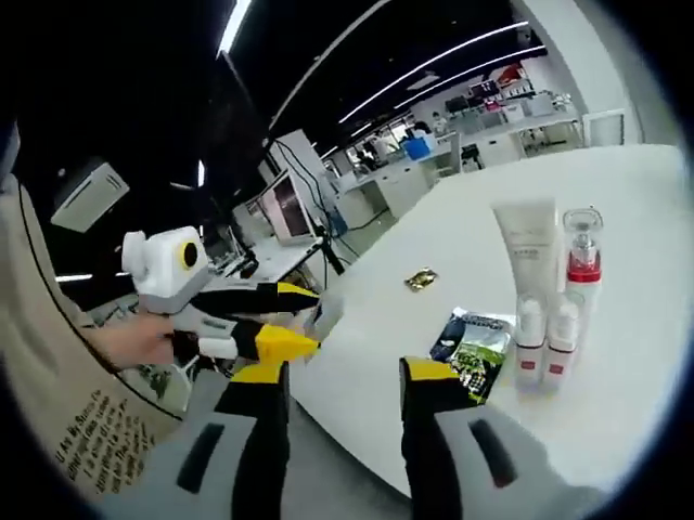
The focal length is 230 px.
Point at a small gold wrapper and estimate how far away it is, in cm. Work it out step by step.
Position in the image: (420, 278)
Edge pixels: (408, 288), (434, 271)
Span in the image = sqrt((434 - 408)**2 + (288 - 271)**2) = 31 px
Physical span ~ 6.8 cm
Depth = focal length * physical span / span in the image = 230 * 6.8 / 31 = 50.5 cm
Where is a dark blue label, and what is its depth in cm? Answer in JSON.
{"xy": [445, 348], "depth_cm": 28.7}
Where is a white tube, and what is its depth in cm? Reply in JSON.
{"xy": [526, 255], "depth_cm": 15.4}
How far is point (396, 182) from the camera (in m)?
2.85
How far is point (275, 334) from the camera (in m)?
0.17
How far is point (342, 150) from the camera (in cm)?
482.1
